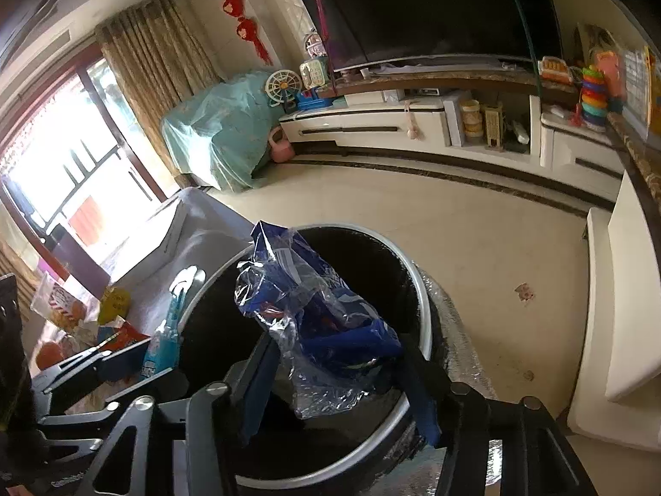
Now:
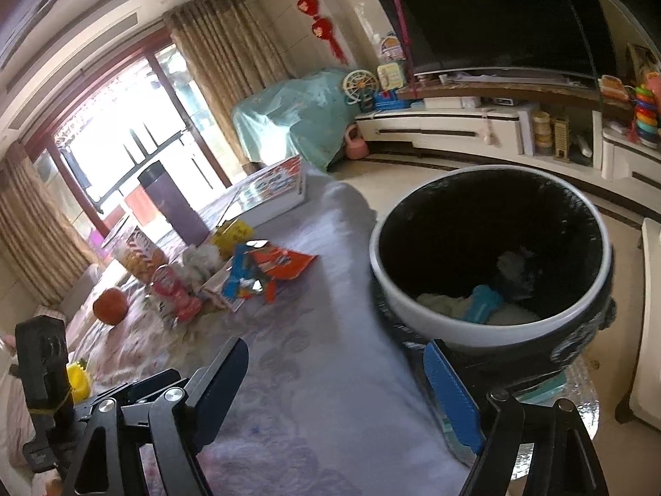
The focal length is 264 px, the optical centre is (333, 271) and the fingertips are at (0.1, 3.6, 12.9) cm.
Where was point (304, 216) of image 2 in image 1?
[164, 280]
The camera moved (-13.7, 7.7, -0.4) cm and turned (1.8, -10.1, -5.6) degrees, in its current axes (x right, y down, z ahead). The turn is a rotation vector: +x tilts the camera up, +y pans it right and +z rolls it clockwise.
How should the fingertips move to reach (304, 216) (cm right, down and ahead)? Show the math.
Match in image 1: (164, 280)
Lens distortion: too large to triangulate
Depth ≈ 35.4 cm
Right of the camera = (x − centre x) × depth / focal length = (304 − 333) × 35.4 / 264 = -3.9 cm
Down from the camera = (y − centre y) × depth / focal length = (216 − 271) × 35.4 / 264 = -7.4 cm
Offset = (right, down, depth) − fingertips = (-3.9, -7.4, 35.4) − (0.1, 3.6, 12.9) = (-4.0, -11.0, 22.5) cm
Between the fingers? no
